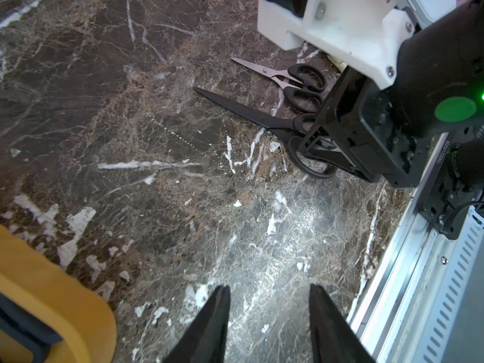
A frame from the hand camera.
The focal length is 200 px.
how much further does the gripper need to advance to be level with the black scissors at (289, 130)
In mm, please. No need to be exact.
=> 160 millimeters.
Give the lateral move that would center the gripper on the black scissors at (289, 130). In mm, please. No need to be exact.
=> 21 millimeters to the right.
